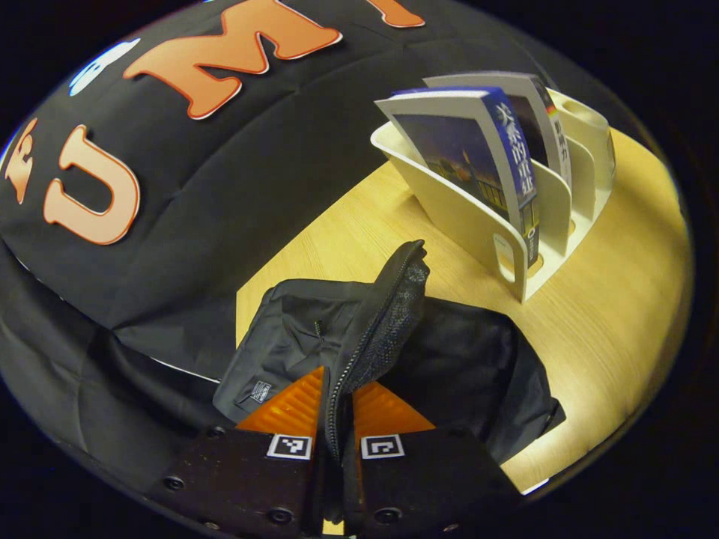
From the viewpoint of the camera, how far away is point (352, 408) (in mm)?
93

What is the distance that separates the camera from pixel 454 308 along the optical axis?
0.26 m

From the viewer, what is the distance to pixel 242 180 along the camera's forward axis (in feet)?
1.52

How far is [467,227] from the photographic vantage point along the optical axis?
10.29 inches

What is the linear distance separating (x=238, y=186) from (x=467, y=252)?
49.7 centimetres

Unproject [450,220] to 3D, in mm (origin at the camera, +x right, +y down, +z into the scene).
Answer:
(123, -74, 300)

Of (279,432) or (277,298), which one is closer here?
(279,432)

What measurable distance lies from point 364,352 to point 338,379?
2.1cm

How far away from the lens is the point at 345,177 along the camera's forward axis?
57.9cm

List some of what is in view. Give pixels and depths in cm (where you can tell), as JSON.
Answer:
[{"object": "wooden table", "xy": [608, 323]}, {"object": "white bookshelf", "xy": [554, 221]}, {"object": "grey book", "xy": [529, 105]}, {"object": "black schoolbag", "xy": [458, 367]}, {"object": "blue book", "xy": [469, 150], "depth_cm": 18.0}]

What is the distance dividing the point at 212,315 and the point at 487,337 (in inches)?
32.81

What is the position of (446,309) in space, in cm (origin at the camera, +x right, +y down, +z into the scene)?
(10.3, 5.2, 26.4)

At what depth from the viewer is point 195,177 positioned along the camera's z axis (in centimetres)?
40.3

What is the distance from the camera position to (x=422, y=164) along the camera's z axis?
12.04 inches

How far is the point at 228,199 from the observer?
481 millimetres

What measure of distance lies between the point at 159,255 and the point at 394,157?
2.084ft

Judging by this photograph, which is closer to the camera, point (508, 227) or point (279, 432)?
point (279, 432)
